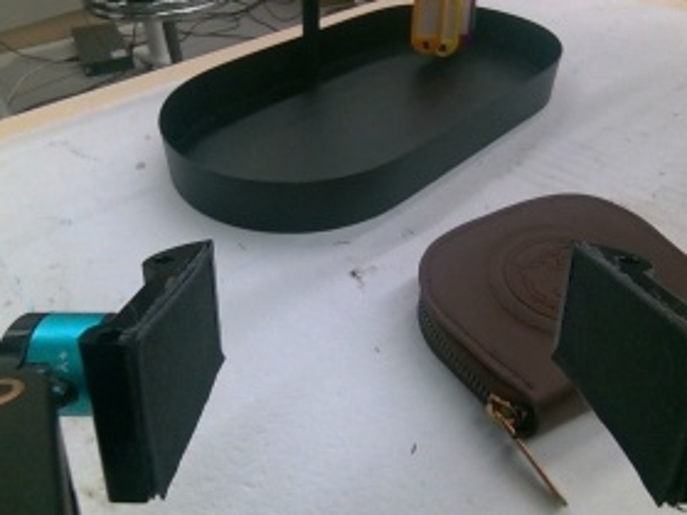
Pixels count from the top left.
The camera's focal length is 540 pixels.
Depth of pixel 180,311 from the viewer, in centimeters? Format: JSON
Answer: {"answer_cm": 8.7}
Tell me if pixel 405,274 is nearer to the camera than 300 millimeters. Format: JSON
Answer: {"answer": true}
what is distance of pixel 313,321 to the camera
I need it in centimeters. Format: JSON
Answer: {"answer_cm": 22.4}
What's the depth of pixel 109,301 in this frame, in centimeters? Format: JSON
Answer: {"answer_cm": 23.3}
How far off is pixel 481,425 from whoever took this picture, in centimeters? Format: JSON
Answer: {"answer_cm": 18.6}
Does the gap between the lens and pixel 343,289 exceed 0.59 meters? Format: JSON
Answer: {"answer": false}
